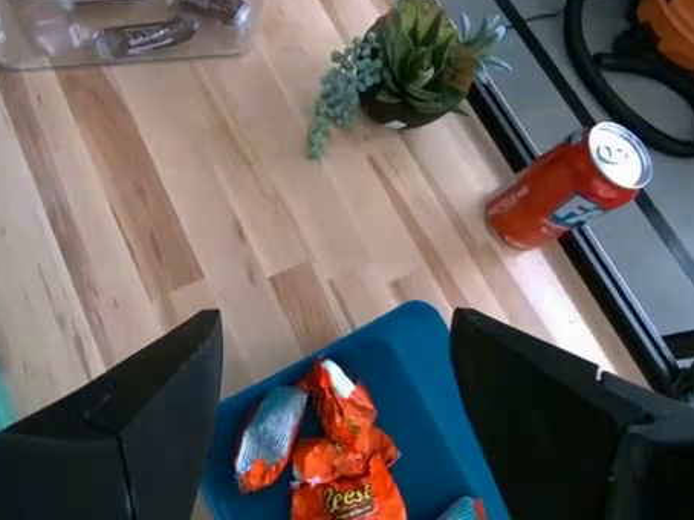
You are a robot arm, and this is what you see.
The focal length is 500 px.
left/right shift for the small green plant at [411, 63]:
right 7.6 centimetres
the blue tray at [395, 352] ahead of fingertips along the gripper's axis:
24.2 centimetres
Image-frame vertical shift to point the jaws at the blue tray at [395, 352]:
down
measured depth of the small green plant at [411, 63]:
37.9 centimetres
wrist cam up-down from the gripper's centerline to the small green plant at [411, 63]:
up 5.3 centimetres
